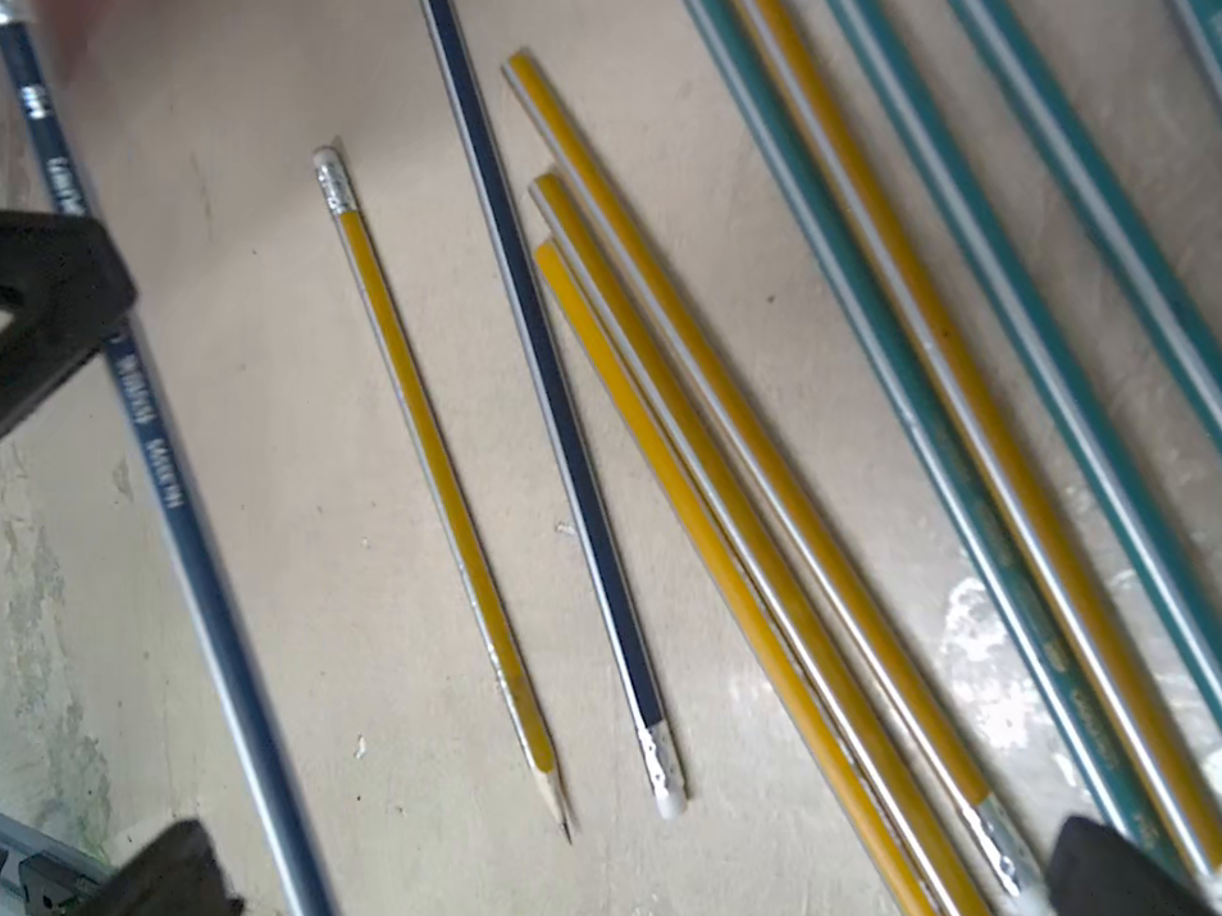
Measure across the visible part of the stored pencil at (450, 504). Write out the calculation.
True size ~ 18.6 cm
Edge pixels: (323, 147), (570, 837)
Size in pixels = sqrt((570 - 323)**2 + (837 - 147)**2) = 733 px
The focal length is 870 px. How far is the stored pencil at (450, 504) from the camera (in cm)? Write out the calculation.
Distance from the camera = focal length * true size / size in pixels = 870 * 18.6 / 733 = 22.1 cm
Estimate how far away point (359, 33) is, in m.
0.235
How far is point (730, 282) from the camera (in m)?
0.175
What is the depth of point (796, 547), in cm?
16.8
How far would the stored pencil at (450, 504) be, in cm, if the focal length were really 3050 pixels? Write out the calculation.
Distance from the camera = focal length * true size / size in pixels = 3050 * 18.6 / 733 = 77.4 cm
